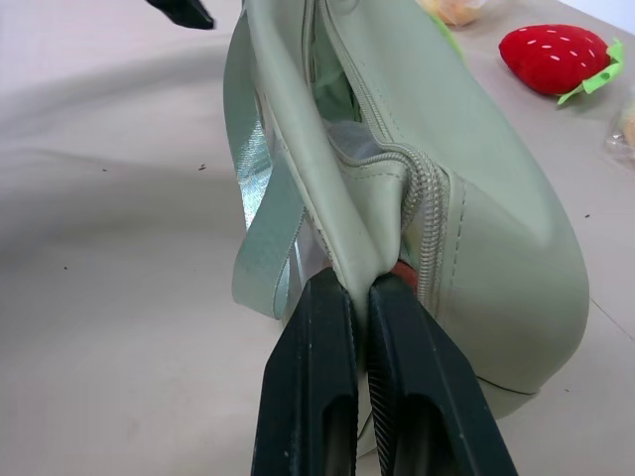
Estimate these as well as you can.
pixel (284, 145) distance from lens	0.09m.
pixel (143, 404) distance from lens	0.20m.
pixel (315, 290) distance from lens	0.08m.
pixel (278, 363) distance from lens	0.07m.
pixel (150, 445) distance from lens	0.19m.
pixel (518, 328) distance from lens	0.10m.
